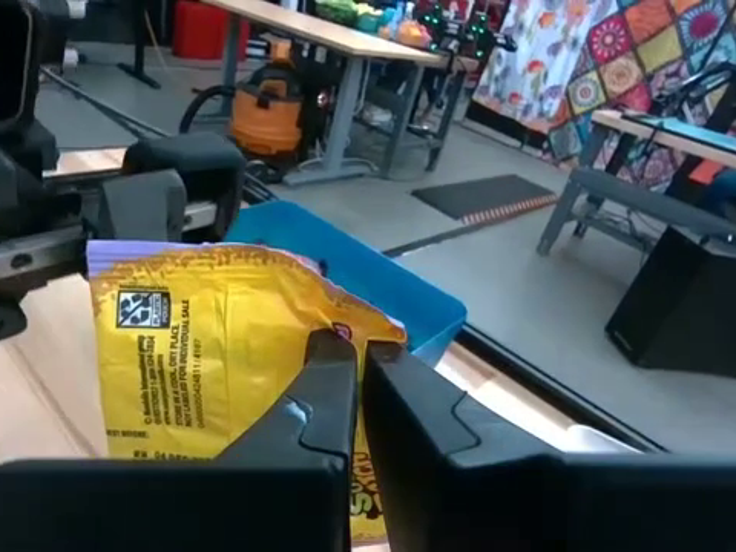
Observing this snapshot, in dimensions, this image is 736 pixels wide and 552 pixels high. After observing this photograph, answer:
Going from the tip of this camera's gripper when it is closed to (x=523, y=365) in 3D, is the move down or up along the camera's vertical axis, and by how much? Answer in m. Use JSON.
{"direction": "down", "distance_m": 0.069}

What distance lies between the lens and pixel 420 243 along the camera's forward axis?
8.913 ft

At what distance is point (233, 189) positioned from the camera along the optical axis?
0.195 m

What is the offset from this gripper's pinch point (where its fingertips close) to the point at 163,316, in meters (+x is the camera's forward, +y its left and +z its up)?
(0.002, 0.047, 0.008)

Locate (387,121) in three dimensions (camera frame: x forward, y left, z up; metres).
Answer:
(3.376, -0.120, 1.034)

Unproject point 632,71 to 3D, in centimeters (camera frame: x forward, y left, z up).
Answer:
(420.5, -211.6, 165.0)

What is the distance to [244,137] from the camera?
3.001 meters

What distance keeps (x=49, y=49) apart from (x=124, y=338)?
94 mm

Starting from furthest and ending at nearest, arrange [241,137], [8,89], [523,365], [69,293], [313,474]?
[241,137], [523,365], [69,293], [8,89], [313,474]

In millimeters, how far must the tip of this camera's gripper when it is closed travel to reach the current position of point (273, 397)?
24

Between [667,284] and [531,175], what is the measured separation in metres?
2.310

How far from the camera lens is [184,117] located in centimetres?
311.5

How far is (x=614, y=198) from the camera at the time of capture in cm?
286.6

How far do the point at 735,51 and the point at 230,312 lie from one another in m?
4.802

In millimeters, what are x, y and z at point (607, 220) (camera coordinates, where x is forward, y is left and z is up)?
(3392, -1545, 365)

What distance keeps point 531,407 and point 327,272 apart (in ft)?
0.812

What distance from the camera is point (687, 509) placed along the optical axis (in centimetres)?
3.8

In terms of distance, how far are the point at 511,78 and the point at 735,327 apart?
3.218 metres

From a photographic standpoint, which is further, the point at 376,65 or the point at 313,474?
the point at 376,65

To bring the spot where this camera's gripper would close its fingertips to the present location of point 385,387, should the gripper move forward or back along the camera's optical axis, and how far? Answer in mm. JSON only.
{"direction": "back", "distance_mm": 23}

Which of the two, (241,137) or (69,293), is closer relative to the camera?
(69,293)

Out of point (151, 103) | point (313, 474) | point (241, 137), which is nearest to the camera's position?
point (313, 474)

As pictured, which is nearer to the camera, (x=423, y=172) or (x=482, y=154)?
(x=423, y=172)

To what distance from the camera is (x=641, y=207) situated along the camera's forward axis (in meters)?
2.793

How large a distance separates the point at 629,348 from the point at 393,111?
1.923 metres

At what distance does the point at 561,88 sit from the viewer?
4534 millimetres

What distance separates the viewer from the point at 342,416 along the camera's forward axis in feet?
0.226
